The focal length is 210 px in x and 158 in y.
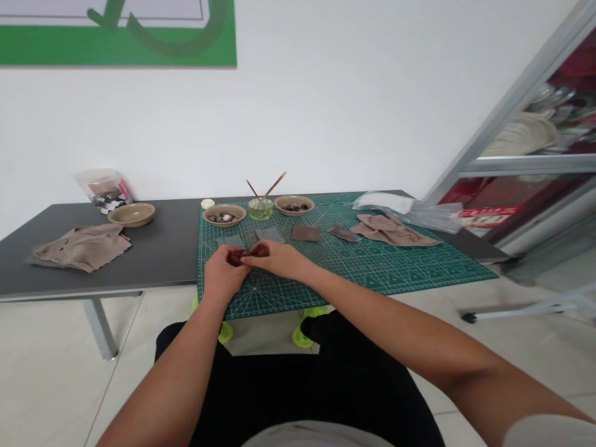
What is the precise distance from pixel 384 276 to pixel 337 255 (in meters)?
0.100

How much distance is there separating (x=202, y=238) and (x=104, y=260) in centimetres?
21.5

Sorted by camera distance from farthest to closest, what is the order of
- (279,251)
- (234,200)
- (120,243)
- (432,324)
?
(234,200), (120,243), (279,251), (432,324)

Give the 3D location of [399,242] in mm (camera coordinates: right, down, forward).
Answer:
(236, 58, 572)

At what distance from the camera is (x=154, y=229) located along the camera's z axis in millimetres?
535

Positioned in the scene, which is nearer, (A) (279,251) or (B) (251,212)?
(A) (279,251)

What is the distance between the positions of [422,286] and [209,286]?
0.407 metres

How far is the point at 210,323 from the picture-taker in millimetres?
313

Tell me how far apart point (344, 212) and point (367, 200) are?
92 millimetres

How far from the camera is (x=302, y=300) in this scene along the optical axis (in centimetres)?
41.2

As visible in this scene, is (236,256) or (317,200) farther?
(317,200)

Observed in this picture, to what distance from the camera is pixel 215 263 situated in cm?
35.6

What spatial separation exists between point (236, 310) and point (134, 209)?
0.435 m

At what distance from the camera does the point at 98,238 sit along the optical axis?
16.27 inches

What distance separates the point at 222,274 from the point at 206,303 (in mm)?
64

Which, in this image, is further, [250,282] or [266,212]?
[266,212]

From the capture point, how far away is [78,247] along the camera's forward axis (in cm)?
38.6

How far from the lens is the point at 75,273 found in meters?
0.402

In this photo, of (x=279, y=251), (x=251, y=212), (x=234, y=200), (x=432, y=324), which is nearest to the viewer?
(x=432, y=324)

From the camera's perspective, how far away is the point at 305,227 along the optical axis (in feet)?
1.911

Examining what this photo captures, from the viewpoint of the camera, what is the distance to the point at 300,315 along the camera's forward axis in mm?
1063

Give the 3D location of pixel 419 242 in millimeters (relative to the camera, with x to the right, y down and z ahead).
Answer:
(284, 59, 586)

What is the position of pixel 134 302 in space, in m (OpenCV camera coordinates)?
(-0.861, 0.561, 1.000)
